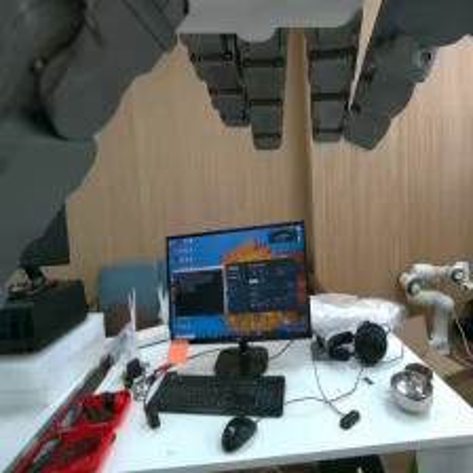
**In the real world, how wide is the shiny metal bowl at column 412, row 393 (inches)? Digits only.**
4.1

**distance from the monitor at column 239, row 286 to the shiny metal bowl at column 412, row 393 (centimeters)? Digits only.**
60.0

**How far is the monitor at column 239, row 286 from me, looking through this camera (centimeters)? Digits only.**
110.3

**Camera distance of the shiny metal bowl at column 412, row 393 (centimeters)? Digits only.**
79.6

